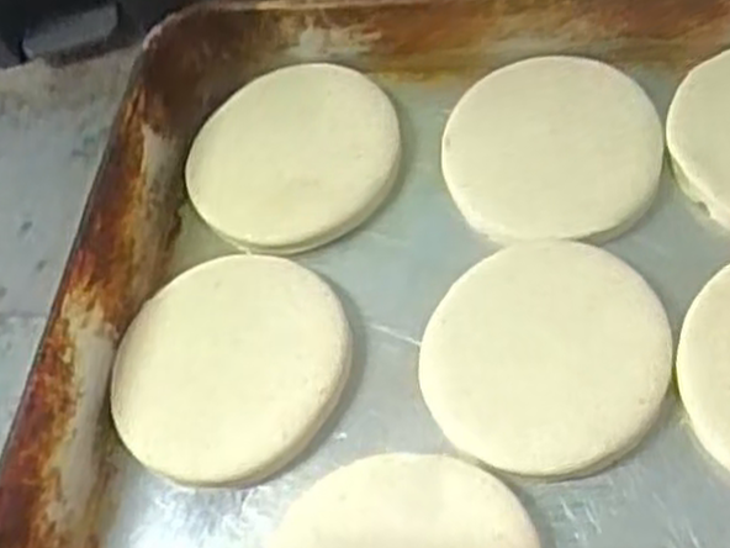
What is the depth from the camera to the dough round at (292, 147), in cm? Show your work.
Edges: (185, 162), (400, 162)
Real span parallel to the image plane ≈ 10.0 cm
Span in pixels = 400 − 185 = 215 px
Focal length ≈ 980 px
Depth = focal length × real span ÷ span in pixels = 980 × 10.0 ÷ 215 = 45.6 cm
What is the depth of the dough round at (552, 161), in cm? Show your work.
Edges: (440, 149), (664, 149)
Real span parallel to the image plane ≈ 10.1 cm
Span in pixels = 664 − 440 = 224 px
Depth = focal length × real span ÷ span in pixels = 980 × 10.1 ÷ 224 = 44.2 cm
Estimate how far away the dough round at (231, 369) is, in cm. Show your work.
Edges: (111, 370), (349, 369)
Real span parallel to the image plane ≈ 9.8 cm
Span in pixels = √((349 − 111)² + (370 − 369)²) = 238 px
Depth = focal length × real span ÷ span in pixels = 980 × 9.8 ÷ 238 = 40.4 cm
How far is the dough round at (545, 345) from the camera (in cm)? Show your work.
Edges: (418, 359), (672, 359)
Real span parallel to the image plane ≈ 10.3 cm
Span in pixels = 672 − 418 = 254 px
Depth = focal length × real span ÷ span in pixels = 980 × 10.3 ÷ 254 = 39.7 cm
